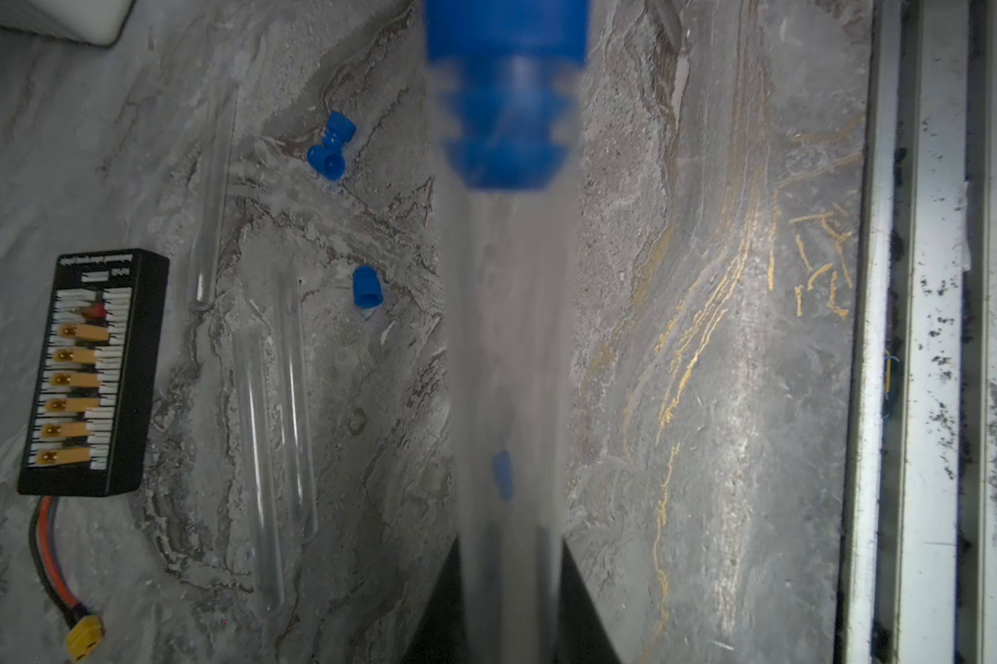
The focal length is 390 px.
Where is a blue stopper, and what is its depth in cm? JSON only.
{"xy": [368, 286], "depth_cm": 22.9}
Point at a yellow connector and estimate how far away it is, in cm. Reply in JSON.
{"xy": [85, 636], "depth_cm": 22.4}
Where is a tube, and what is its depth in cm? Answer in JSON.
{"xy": [248, 337], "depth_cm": 24.7}
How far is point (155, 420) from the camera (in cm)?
24.9
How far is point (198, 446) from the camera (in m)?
0.24
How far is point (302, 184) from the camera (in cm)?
25.8
